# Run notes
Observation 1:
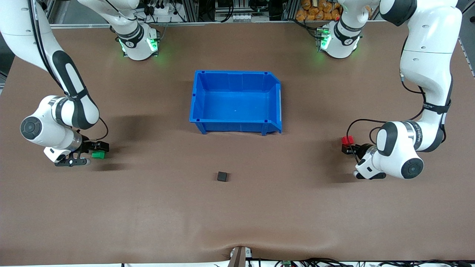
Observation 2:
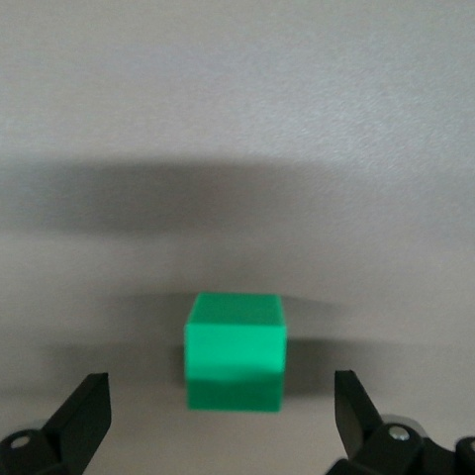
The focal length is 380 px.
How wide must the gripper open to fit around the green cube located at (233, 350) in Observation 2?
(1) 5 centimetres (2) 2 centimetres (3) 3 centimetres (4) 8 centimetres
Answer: 3
